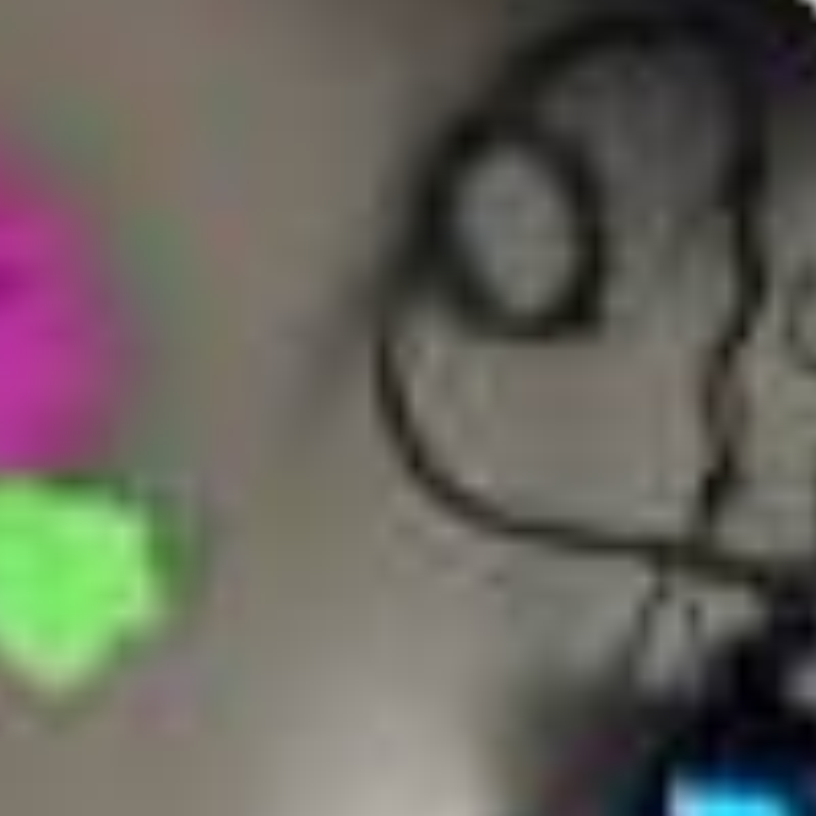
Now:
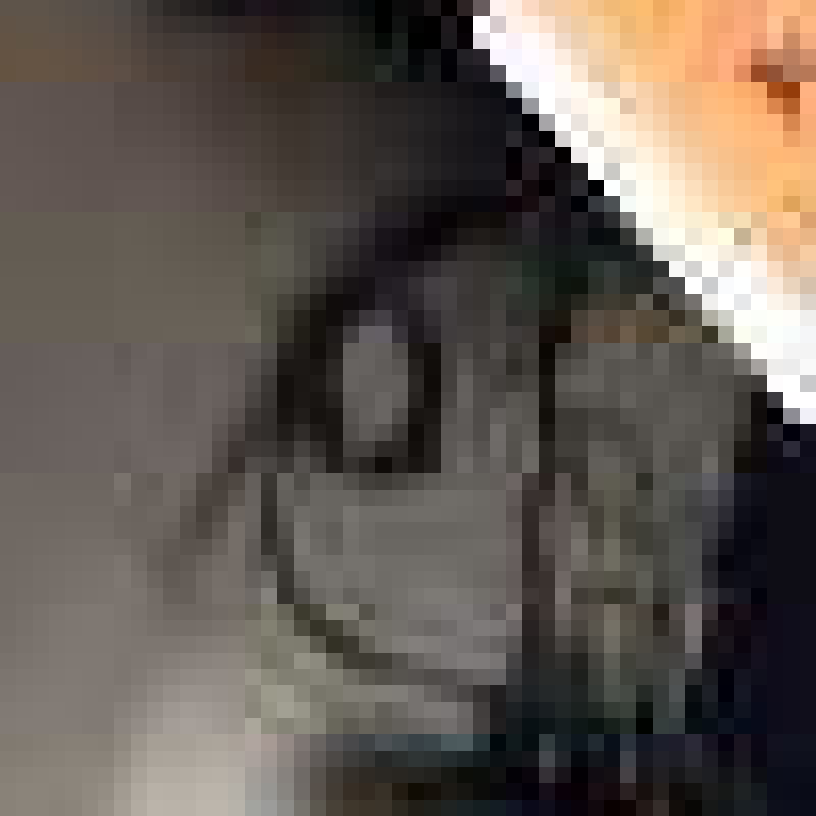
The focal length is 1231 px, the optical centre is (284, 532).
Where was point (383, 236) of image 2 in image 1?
[510, 62]
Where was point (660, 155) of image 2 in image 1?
out of view
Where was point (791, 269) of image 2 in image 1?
out of view
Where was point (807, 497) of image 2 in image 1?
out of view
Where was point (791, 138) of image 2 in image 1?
out of view
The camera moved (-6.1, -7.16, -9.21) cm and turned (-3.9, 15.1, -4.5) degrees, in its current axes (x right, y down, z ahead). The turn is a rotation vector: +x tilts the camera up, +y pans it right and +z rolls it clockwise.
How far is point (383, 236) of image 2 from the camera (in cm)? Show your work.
Same point in image 1: (510, 62)
Lens distortion: too large to triangulate
Depth: about 52.8 cm
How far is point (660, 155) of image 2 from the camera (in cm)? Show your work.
Same point in image 1: out of view, so can't triangulate
Depth: about 49.8 cm
